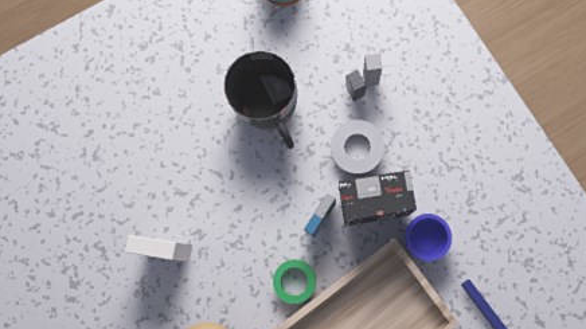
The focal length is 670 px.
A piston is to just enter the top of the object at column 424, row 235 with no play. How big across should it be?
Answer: 0.044 m
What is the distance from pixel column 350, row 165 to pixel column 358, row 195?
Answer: 0.091 m
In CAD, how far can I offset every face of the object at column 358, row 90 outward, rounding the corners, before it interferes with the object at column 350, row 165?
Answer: 0.028 m
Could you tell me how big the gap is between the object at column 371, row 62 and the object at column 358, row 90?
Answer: 0.005 m
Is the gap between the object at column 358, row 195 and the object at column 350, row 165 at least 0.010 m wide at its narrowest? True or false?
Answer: true
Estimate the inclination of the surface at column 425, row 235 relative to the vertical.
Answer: 90°
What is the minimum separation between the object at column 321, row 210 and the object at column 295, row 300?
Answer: 0.030 m
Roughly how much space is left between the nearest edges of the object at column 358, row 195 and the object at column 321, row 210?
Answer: 0.006 m
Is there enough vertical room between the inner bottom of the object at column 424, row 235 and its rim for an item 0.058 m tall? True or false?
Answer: false
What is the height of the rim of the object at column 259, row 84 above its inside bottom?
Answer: 0.085 m
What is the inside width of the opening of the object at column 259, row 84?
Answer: 0.080 m
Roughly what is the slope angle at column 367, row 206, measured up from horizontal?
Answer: 0°
